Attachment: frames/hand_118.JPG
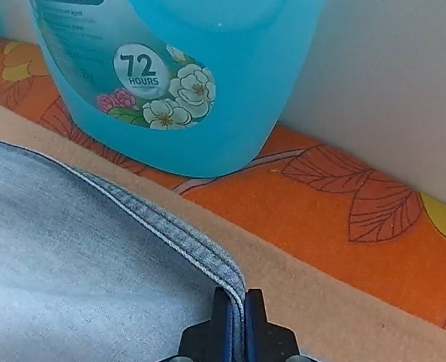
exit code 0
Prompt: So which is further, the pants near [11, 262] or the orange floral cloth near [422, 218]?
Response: the orange floral cloth

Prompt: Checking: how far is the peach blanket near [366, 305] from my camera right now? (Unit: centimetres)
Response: 14 centimeters

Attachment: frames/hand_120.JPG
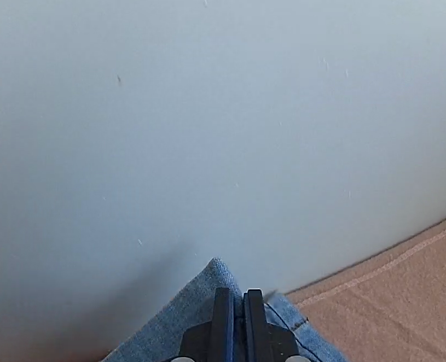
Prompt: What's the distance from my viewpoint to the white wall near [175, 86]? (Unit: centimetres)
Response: 11 centimeters

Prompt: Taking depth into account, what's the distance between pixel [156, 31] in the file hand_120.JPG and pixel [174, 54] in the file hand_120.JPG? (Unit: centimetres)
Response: 1 centimeter

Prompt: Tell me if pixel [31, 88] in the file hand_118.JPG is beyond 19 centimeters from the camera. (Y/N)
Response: Y

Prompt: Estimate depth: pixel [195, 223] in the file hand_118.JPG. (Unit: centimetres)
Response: 16 centimeters

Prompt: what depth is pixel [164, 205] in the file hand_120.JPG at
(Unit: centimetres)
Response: 15 centimeters

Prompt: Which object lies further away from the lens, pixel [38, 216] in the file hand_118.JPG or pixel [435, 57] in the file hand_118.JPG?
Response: pixel [38, 216] in the file hand_118.JPG

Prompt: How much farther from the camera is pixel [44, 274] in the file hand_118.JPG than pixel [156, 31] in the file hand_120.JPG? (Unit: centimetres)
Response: 4 centimeters

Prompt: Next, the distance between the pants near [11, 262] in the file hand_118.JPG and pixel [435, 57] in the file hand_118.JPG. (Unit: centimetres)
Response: 22 centimeters

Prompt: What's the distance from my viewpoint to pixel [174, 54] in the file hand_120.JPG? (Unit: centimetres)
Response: 11 centimeters

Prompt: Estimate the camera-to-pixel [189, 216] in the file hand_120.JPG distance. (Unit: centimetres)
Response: 16 centimeters

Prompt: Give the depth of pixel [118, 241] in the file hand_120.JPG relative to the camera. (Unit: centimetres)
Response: 16 centimeters

